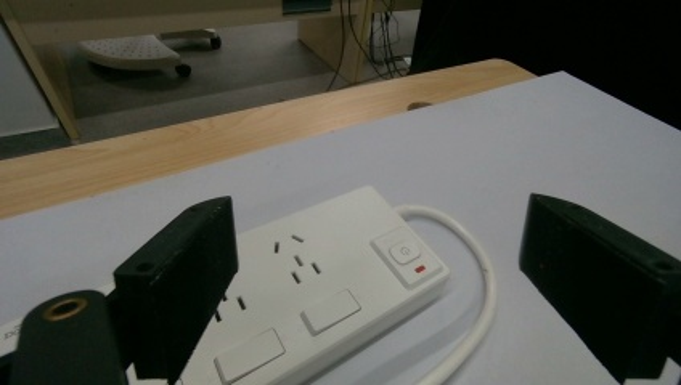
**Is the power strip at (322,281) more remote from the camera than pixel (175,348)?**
yep

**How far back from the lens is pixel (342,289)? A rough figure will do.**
approximately 190mm

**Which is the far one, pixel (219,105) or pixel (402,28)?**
pixel (402,28)

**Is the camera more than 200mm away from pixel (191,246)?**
nope

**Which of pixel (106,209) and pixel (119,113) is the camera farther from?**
pixel (119,113)

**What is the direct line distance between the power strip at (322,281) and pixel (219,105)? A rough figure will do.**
approximately 1478mm

